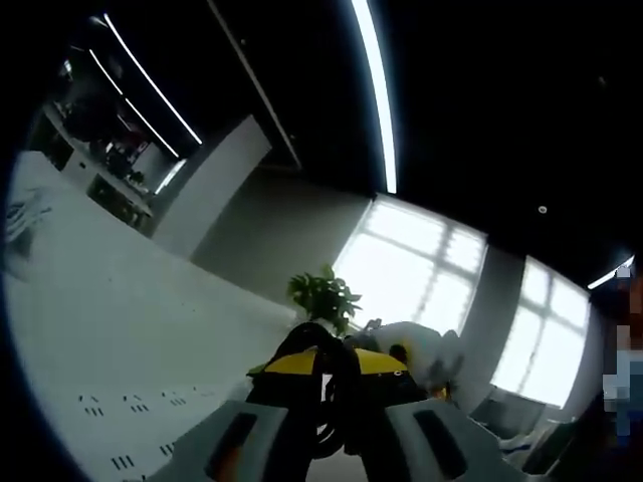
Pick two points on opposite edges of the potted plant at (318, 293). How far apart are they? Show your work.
True span ≈ 34.4 cm
Edge pixels: (299, 275), (348, 322)
Apparent span = √((348 - 299)² + (322 - 275)²) = 68 px
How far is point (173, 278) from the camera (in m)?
0.506
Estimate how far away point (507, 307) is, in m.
1.925
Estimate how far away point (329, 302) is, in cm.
94.6
